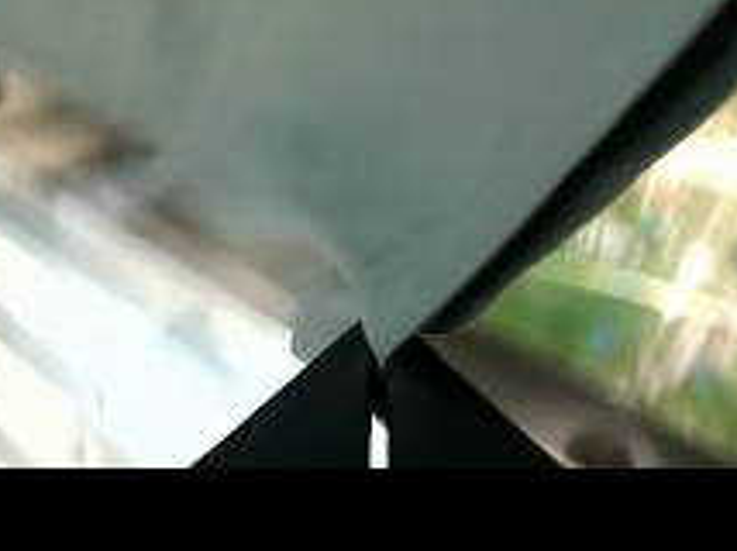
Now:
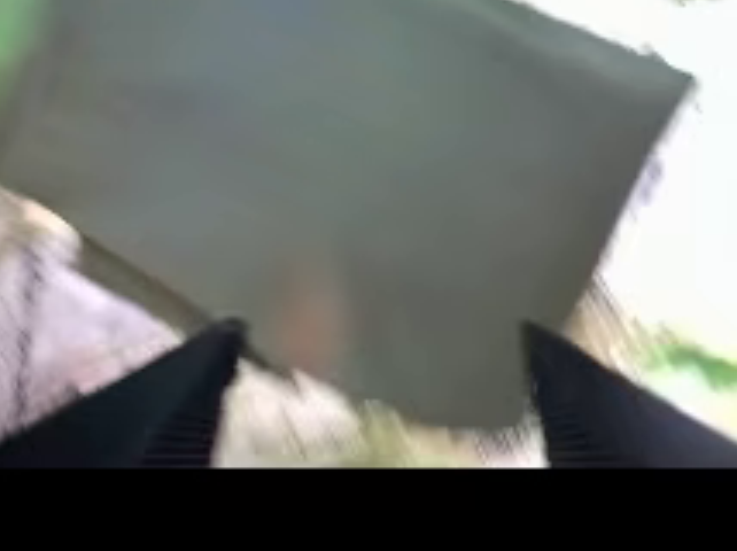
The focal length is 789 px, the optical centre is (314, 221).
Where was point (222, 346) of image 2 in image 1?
on the gripper
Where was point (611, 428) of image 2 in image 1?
on the gripper
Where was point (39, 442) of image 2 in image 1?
on the gripper
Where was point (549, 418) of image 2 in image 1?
on the gripper
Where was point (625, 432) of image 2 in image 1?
on the gripper
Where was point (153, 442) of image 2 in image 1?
on the gripper
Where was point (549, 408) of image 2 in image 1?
on the gripper
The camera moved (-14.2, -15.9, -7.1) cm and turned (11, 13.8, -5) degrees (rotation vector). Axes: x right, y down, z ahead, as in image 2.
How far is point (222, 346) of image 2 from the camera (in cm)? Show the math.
Match in image 1: it moves with the camera, so can't triangulate
Depth ≈ 15.2 cm
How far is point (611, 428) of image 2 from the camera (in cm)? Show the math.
Match in image 1: it moves with the camera, so can't triangulate
Depth ≈ 11.9 cm
